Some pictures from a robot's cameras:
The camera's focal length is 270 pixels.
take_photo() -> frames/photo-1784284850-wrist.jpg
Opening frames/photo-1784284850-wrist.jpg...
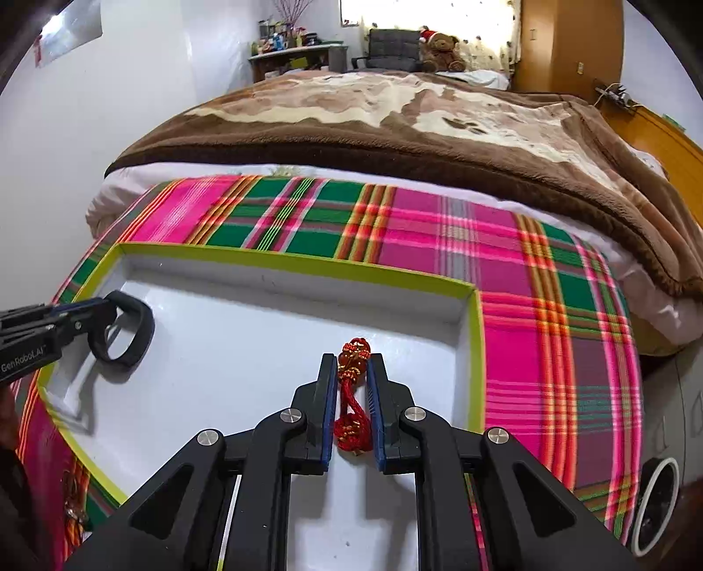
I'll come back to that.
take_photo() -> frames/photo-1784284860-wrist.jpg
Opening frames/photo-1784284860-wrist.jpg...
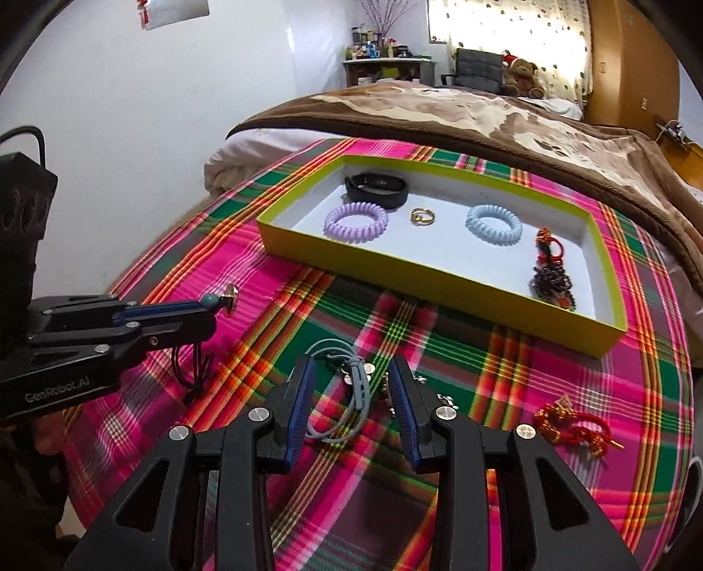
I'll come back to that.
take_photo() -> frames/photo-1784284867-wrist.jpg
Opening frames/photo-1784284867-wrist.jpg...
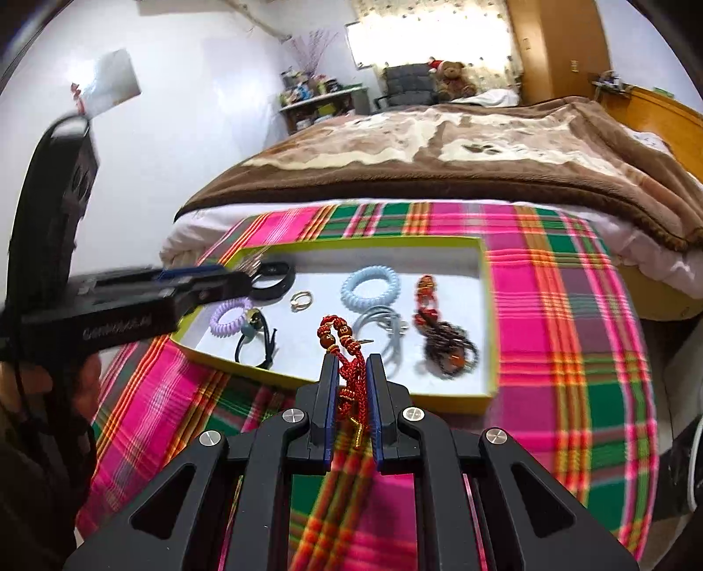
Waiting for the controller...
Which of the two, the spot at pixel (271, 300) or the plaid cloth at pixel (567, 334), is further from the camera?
That's the spot at pixel (271, 300).

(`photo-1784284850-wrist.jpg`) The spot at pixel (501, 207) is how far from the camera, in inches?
Close to 11.5 inches.

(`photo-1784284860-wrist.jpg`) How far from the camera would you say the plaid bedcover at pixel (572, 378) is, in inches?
I'd estimate 4.7 inches.

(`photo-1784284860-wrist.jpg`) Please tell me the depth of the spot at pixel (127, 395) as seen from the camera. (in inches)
The spot at pixel (127, 395) sits about 5.5 inches away.

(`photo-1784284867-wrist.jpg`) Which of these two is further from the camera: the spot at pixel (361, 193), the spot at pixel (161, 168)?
It would be the spot at pixel (161, 168).

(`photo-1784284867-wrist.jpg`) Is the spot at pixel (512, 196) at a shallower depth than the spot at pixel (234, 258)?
no

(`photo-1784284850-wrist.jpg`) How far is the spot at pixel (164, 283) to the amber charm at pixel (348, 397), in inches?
I'd say 6.5 inches.

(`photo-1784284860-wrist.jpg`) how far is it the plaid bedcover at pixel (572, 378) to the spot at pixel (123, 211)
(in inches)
Straight line: 60.0 inches.

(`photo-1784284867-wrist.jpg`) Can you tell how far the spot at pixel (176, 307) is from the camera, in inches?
Maybe 3.9 inches.

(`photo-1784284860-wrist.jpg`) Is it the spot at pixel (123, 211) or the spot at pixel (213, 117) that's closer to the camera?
The spot at pixel (123, 211).

